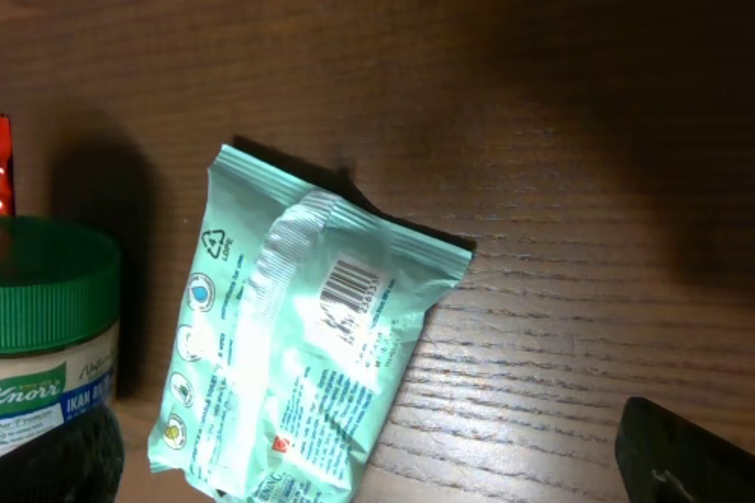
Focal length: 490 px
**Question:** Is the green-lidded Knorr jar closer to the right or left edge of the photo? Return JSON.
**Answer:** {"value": "left"}

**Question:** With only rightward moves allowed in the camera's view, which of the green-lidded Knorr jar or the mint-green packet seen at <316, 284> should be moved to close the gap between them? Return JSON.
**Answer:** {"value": "the green-lidded Knorr jar"}

